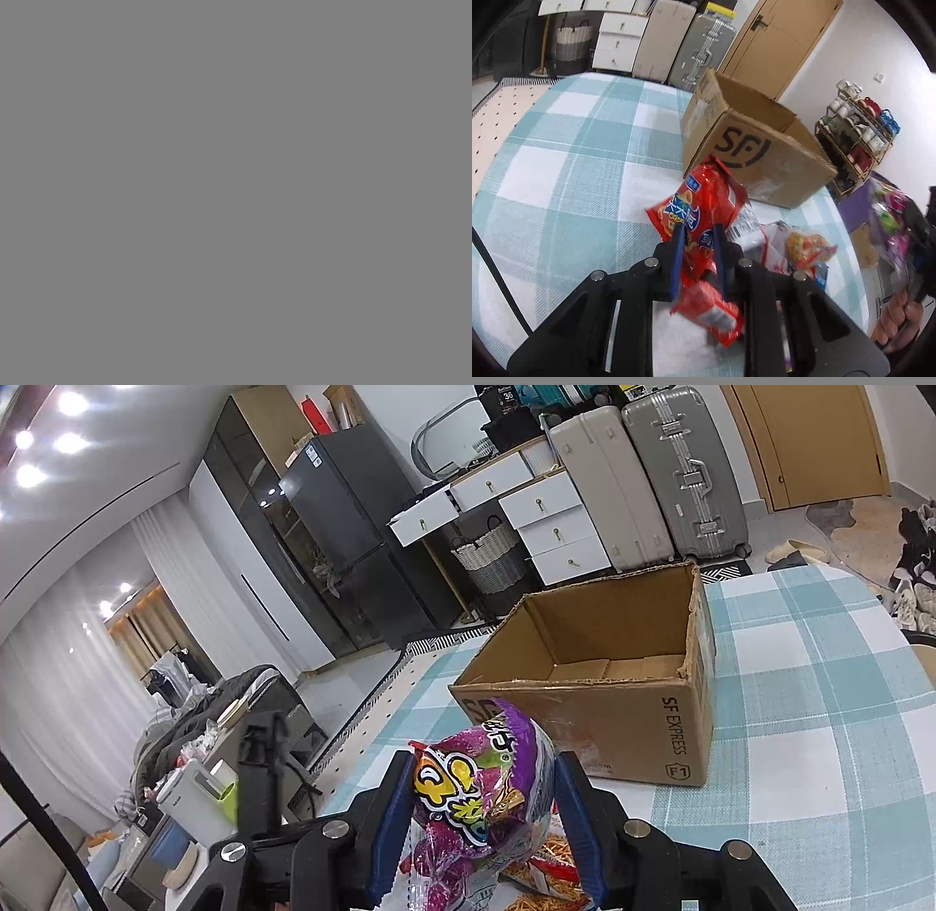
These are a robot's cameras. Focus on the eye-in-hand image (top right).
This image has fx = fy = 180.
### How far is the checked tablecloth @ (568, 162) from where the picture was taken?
17.8 cm.

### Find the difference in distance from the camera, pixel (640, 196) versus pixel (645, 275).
My estimate is 13.3 cm.

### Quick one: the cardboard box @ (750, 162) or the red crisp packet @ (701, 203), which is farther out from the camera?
Farther: the cardboard box

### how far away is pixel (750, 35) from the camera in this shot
Around 167.5 cm.

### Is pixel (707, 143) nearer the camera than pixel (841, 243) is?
yes

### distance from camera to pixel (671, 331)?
11.9 cm.

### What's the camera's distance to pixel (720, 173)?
13.4 cm or so.

